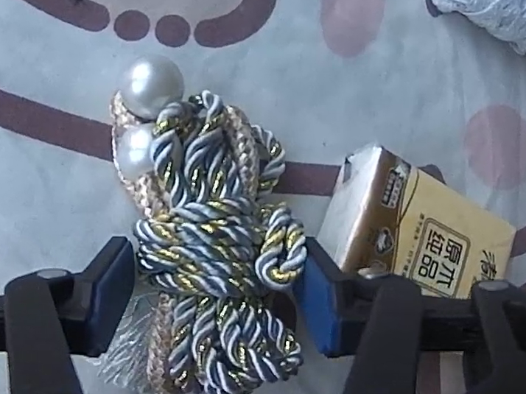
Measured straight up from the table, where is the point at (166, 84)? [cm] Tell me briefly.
It's 2.8 cm up.
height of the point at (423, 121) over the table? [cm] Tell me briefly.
It's 0.0 cm up.
